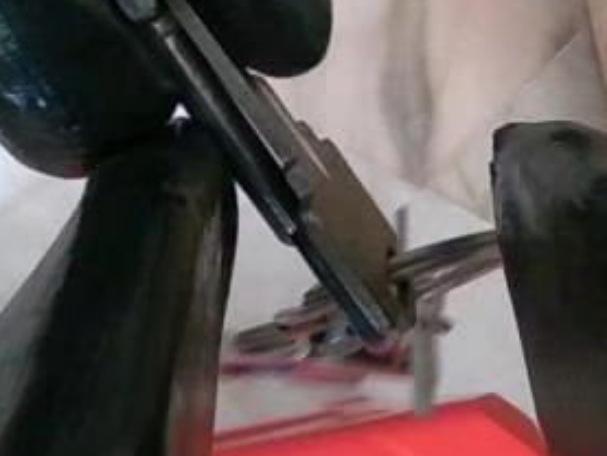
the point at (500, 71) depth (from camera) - 93.2 cm.
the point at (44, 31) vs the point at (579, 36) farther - The point at (579, 36).
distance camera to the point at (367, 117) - 89.2 cm.
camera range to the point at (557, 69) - 94.4 cm.
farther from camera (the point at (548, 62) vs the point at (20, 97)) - The point at (548, 62).
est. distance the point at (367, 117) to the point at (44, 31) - 82.3 cm.
